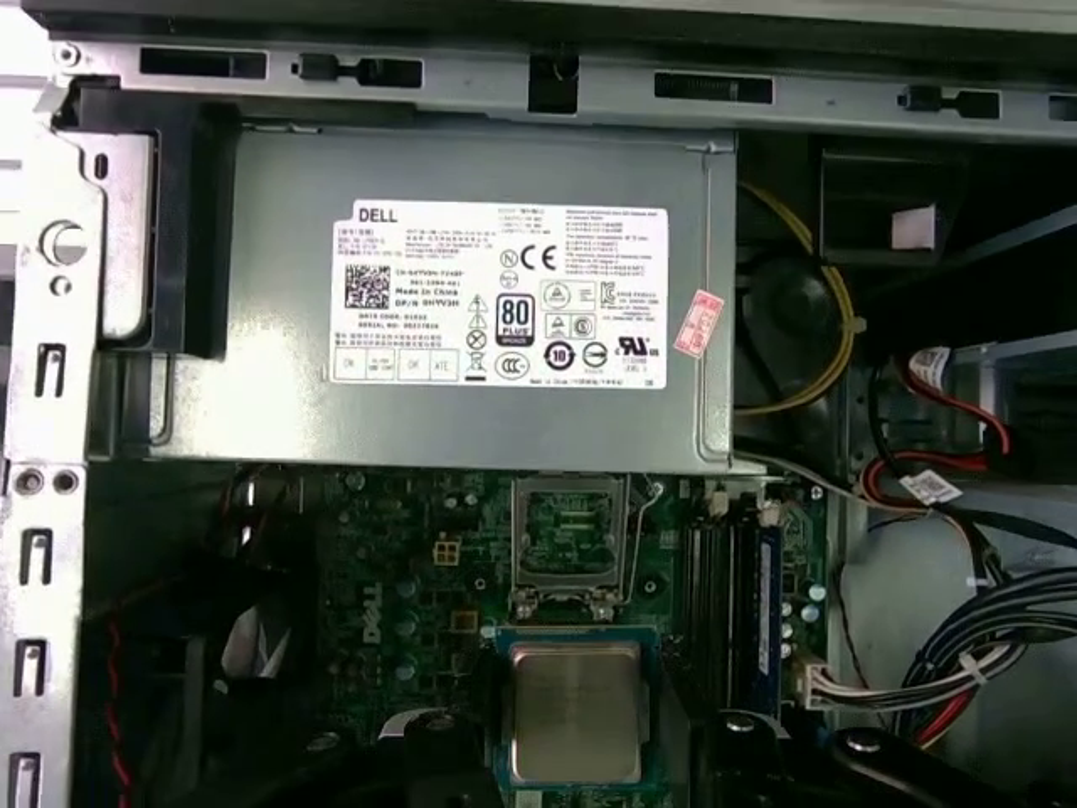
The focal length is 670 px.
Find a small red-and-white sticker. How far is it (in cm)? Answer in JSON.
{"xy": [704, 310], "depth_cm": 15.6}
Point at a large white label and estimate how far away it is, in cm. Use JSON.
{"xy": [455, 293], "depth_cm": 15.4}
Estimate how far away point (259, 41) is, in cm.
14.3
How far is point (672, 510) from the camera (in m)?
0.30
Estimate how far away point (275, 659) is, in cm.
22.4
